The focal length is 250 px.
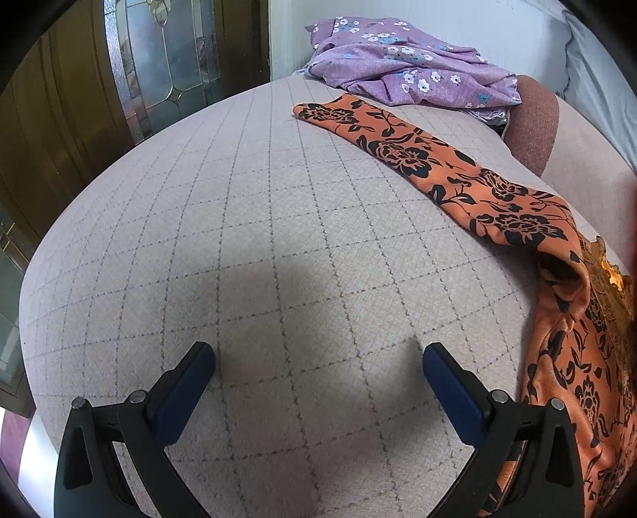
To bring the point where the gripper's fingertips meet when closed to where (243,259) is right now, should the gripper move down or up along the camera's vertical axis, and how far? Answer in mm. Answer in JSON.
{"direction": "up", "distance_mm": 43}

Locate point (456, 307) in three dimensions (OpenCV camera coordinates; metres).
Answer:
(0.083, 0.020, 0.129)

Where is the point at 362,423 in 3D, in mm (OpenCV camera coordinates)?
(20, 66, 93)

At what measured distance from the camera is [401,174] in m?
0.205

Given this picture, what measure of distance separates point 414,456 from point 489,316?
0.096 metres

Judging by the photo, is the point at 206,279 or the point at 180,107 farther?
the point at 180,107

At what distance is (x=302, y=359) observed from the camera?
0.110m

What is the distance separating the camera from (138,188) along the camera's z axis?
188 mm

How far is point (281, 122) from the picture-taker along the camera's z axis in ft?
0.867

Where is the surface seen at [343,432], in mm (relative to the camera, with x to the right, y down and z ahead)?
(11, 69, 90)

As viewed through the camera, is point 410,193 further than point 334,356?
Yes

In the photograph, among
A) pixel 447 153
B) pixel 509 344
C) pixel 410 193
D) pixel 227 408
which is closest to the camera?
pixel 227 408

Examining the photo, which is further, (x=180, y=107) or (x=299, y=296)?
(x=180, y=107)

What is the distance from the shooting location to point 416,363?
4.31 inches

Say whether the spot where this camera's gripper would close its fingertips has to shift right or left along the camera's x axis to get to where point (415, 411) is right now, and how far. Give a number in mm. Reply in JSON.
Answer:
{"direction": "right", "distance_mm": 46}

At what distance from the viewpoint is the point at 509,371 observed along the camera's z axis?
105 mm

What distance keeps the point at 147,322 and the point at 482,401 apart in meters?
0.162

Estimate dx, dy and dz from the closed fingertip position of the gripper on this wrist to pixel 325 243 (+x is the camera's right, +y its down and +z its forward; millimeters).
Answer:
(5, -53, 21)

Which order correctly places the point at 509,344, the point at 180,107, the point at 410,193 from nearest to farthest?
the point at 509,344, the point at 410,193, the point at 180,107

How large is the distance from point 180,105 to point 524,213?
85.7cm

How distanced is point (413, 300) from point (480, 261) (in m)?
0.073

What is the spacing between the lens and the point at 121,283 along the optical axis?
126 millimetres

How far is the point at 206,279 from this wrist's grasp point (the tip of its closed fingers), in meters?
0.072

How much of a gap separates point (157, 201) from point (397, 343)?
21.4 centimetres

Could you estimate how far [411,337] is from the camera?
11.8 cm

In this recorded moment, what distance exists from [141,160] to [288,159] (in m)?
0.198

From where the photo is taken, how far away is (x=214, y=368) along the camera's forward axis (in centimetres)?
10.3
